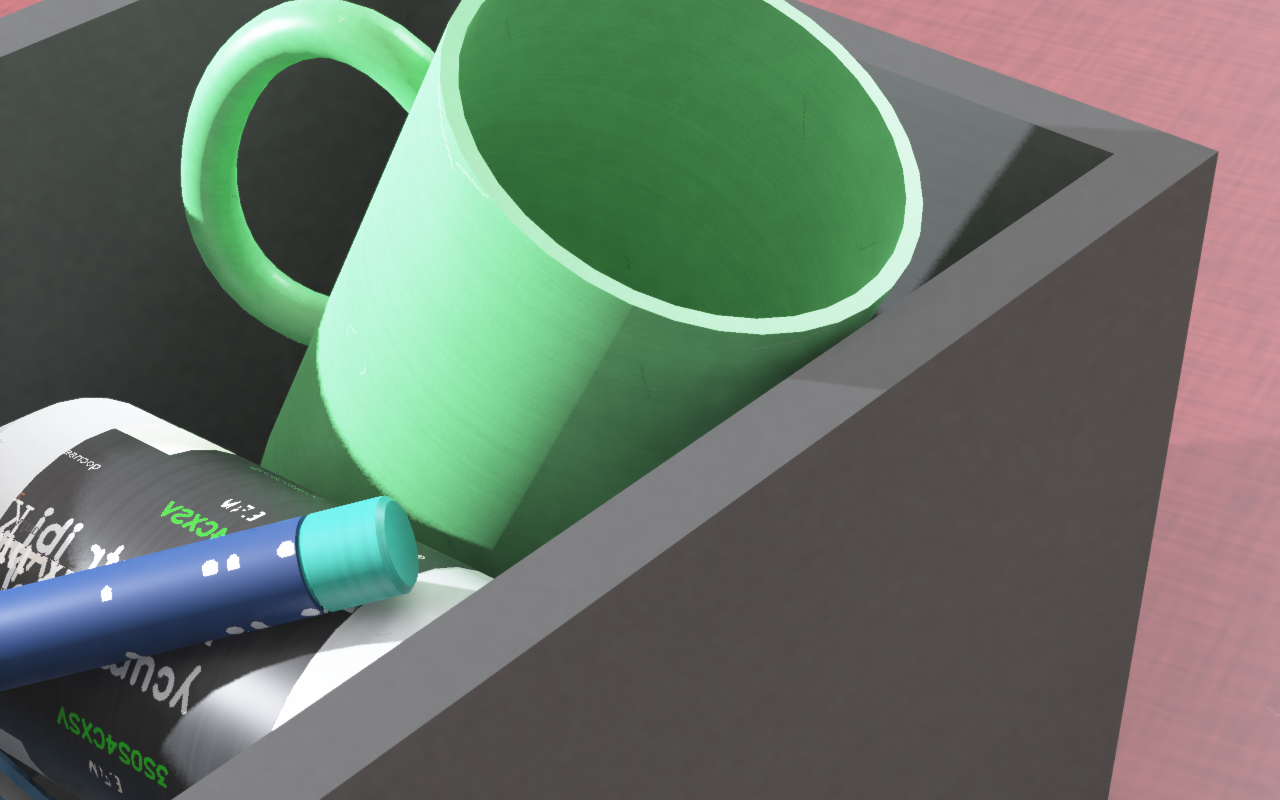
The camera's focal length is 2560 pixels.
Q1. Estimate the distance from the camera to the surface at column 167, row 349.
A) 0.536 m B) 0.166 m C) 0.093 m D) 0.299 m
A1. A

Q2. Let me check the distance from the surface at column 34, row 273 to the mug seen at column 508, row 324.
A) 0.077 m B) 0.143 m
A2. B

Q3. What's the distance from my viewpoint to the surface at column 1128, row 723?
A) 1.004 m B) 0.583 m
A3. B

Q4. Now find how far the surface at column 982, row 53 is from the surface at column 167, row 349.
A) 0.709 m B) 0.412 m
A4. B

